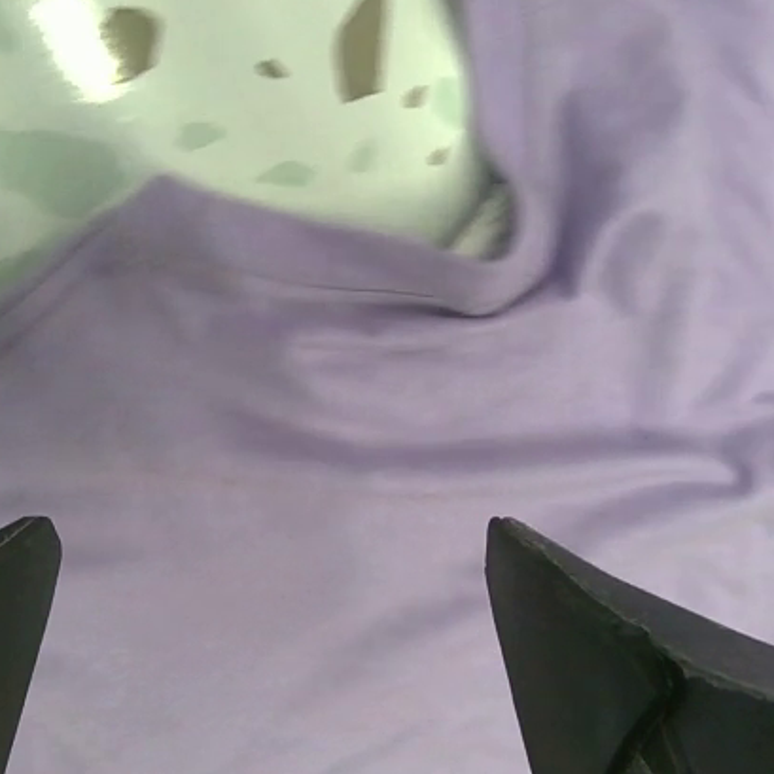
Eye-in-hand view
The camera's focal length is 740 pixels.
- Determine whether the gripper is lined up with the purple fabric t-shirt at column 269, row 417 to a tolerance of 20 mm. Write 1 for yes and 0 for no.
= 0
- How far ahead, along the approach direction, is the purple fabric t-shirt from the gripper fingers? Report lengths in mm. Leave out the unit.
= 62
